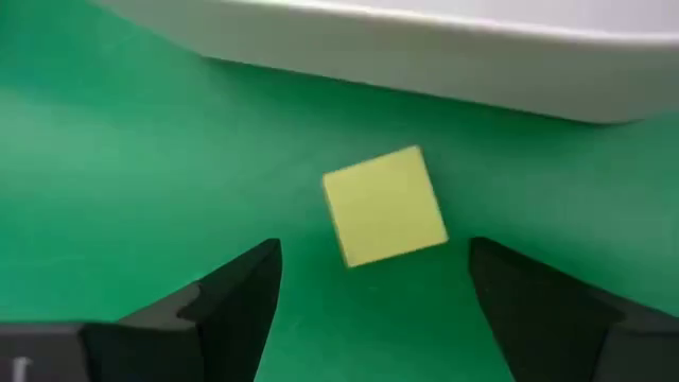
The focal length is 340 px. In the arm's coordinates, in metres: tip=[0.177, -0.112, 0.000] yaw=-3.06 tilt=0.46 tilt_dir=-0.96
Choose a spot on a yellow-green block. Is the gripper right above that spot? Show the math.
Yellow-green block: pixel (387, 219)
Spot straight below the gripper: (374, 250)
Offset right in the picture ≈ 0.006 m
Offset up in the picture ≈ 0.010 m
Picture right, in the arm's axes = (cos(yaw), sin(yaw)) = (cos(-3.06), sin(-3.06)) = (-0.997, -0.082)
Picture up, in the arm's axes = (-sin(yaw), cos(yaw)) = (0.082, -0.997)
Move = offset right · picture right + offset up · picture up = 0.006 · (-0.997, -0.082) + 0.010 · (0.082, -0.997) = (-0.005, -0.010) m
Goal = tip + move = (0.177, -0.112) + (-0.005, -0.010) = (0.172, -0.122) m
Length of the move = √((-0.005)² + (-0.010)²) = 0.011 m
Lined up (within 0.02 m)? 0.011 < 0.02, so yes
